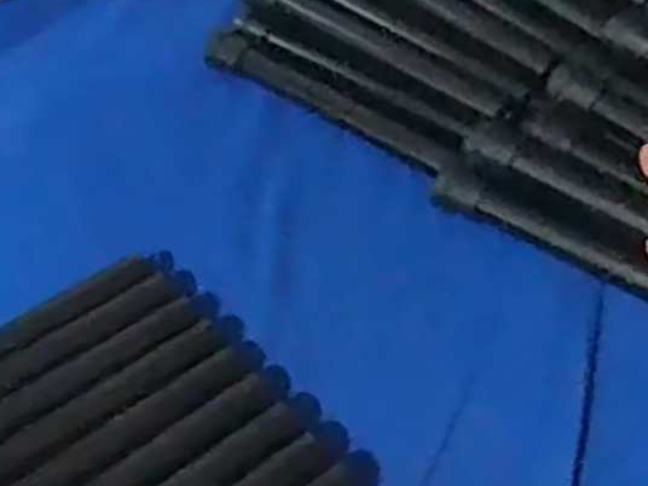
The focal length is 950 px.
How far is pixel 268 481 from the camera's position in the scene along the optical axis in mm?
472

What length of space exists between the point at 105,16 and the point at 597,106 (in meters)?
0.472

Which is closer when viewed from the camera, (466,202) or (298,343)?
(298,343)

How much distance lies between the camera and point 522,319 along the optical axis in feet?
1.872

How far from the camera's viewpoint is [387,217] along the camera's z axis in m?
0.635

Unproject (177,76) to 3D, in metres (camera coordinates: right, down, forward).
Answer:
(-0.125, -0.141, 0.803)

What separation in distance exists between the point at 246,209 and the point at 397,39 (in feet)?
0.622

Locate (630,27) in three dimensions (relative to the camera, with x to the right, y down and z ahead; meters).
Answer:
(0.213, -0.150, 0.673)

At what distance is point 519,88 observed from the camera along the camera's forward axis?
2.229 ft

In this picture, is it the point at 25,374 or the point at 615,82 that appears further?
the point at 615,82

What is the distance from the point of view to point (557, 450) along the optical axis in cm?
50.3

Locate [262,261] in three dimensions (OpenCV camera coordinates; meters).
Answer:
(-0.040, 0.012, 0.623)

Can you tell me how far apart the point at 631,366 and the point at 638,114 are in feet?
0.600

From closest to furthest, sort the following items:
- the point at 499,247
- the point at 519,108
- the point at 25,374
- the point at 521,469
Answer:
the point at 521,469, the point at 25,374, the point at 499,247, the point at 519,108

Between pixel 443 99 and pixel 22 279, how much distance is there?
328 mm

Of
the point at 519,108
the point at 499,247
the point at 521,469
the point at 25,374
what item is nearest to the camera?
the point at 521,469

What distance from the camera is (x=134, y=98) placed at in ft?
2.584

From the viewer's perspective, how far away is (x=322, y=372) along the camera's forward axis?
559 millimetres

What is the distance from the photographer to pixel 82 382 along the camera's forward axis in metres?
0.542

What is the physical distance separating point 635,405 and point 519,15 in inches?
12.70

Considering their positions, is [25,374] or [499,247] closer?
[25,374]

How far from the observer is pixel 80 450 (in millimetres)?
511

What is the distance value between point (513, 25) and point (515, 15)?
1.2 cm
